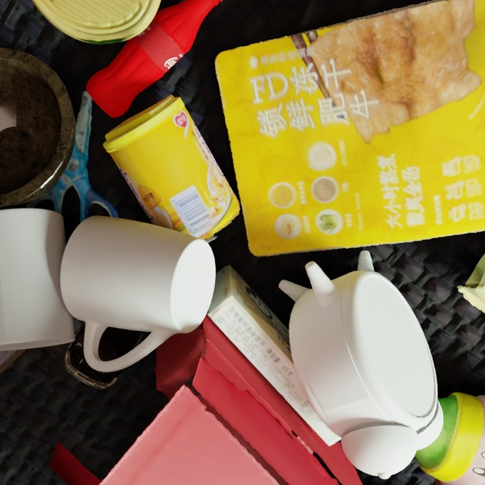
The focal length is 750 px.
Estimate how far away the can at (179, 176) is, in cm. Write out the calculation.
Opposite edges: (135, 114), (210, 239)
Actual span ≈ 11.1 cm
Span in pixels = √((210 - 135)² + (239 - 114)²) = 146 px
Depth = focal length × actual span / span in pixels = 750 × 11.1 / 146 = 57.0 cm
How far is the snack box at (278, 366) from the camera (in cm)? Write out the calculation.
Opposite edges: (213, 298), (340, 439)
Actual span ≈ 15.4 cm
Span in pixels = √((340 - 213)² + (439 - 298)²) = 190 px
Depth = focal length × actual span / span in pixels = 750 × 15.4 / 190 = 60.8 cm
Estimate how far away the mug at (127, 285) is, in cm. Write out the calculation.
Opposite edges: (116, 217), (116, 371)
Actual span ≈ 11.2 cm
Span in pixels = 371 - 217 = 154 px
Depth = focal length × actual span / span in pixels = 750 × 11.2 / 154 = 54.5 cm
